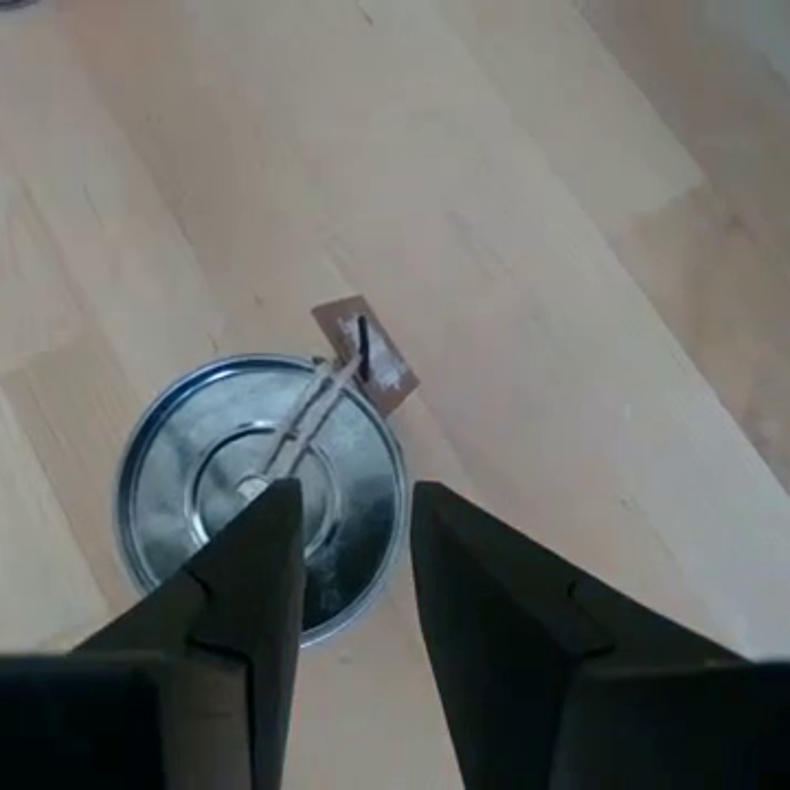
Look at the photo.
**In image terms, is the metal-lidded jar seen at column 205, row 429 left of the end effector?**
Yes.

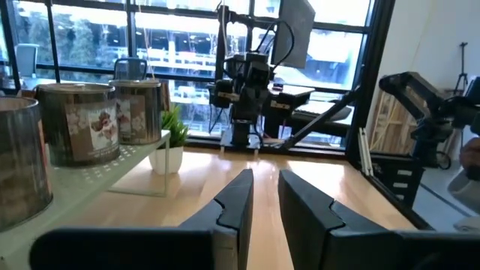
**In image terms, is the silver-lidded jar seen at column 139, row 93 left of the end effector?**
Yes.

